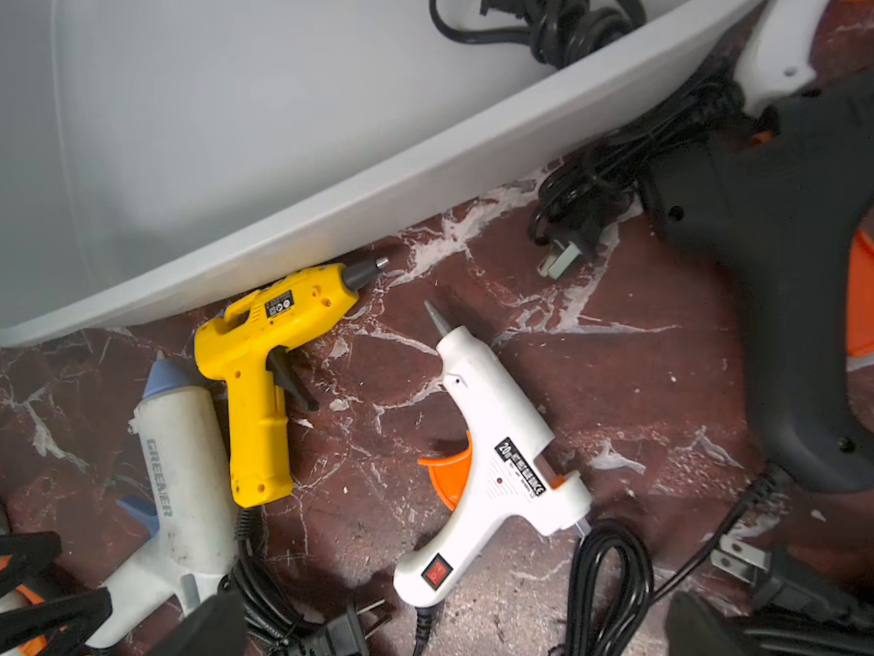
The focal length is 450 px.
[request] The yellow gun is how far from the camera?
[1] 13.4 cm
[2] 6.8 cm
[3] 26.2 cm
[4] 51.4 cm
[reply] [3] 26.2 cm
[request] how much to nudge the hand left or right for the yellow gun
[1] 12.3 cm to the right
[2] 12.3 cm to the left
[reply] [2] 12.3 cm to the left
